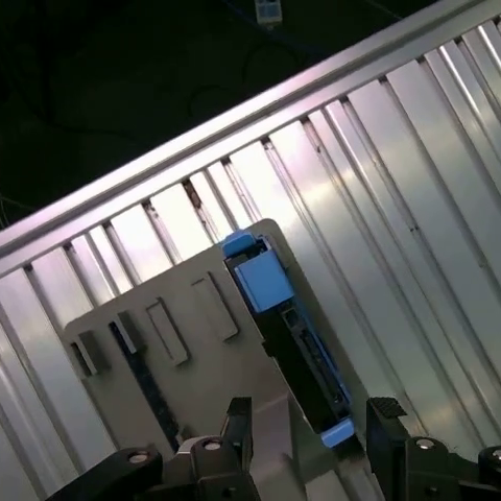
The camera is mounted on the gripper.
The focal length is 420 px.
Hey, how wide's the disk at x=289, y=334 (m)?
Just about 0.026 m.
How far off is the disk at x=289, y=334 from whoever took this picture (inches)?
8.2 in.
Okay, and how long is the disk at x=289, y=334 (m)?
Roughly 0.113 m at its longest.
